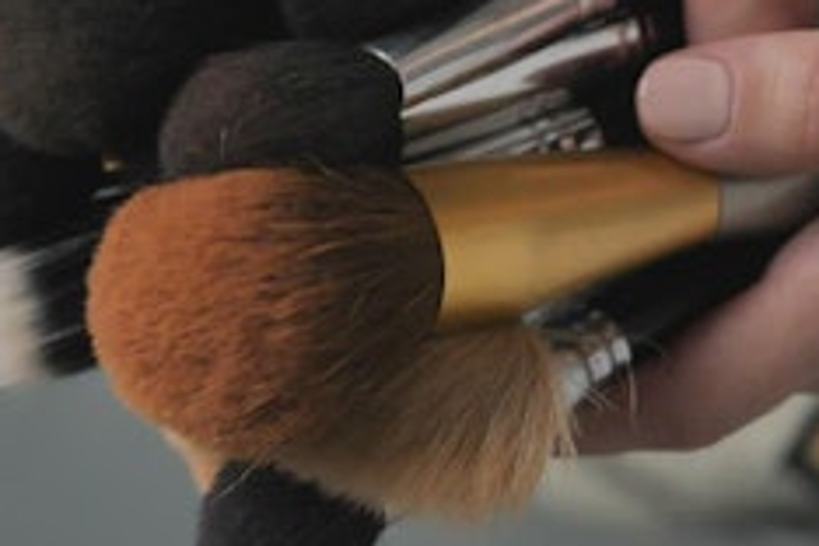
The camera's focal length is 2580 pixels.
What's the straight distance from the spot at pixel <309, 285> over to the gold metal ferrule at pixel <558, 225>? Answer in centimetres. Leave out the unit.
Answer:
4.6
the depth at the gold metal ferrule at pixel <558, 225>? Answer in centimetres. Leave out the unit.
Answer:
35.6
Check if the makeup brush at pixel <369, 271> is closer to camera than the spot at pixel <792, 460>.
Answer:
yes
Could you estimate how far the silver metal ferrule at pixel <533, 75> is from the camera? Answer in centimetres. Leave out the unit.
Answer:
36.1
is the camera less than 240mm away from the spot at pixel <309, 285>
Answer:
no
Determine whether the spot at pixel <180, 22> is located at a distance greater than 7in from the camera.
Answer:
yes
